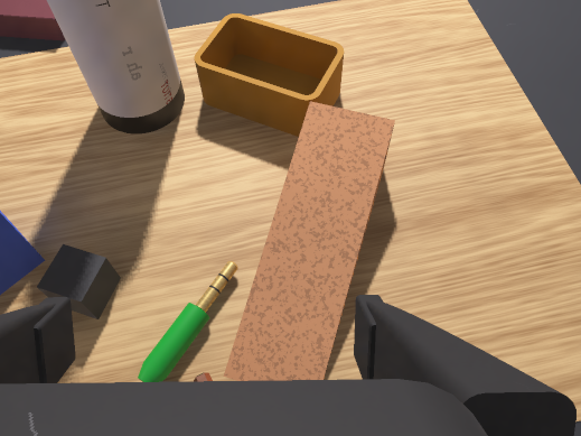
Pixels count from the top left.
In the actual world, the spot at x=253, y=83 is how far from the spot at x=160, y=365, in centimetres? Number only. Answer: 16.0
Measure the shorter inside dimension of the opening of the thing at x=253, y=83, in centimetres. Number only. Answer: 4.3
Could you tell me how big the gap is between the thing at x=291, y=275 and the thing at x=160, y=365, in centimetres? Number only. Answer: 1.2
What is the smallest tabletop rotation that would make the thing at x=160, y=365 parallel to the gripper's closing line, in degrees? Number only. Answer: 56
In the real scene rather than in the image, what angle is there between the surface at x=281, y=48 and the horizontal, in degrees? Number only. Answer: 90
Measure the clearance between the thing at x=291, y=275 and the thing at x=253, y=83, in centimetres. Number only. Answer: 1.0
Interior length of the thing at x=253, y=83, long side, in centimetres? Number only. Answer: 7.3
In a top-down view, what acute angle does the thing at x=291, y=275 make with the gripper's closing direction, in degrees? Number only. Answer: 71
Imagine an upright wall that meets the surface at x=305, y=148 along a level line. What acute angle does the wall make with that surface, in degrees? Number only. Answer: 73
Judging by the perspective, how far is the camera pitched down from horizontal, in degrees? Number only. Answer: 59
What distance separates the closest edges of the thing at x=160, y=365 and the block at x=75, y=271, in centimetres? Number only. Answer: 3.6
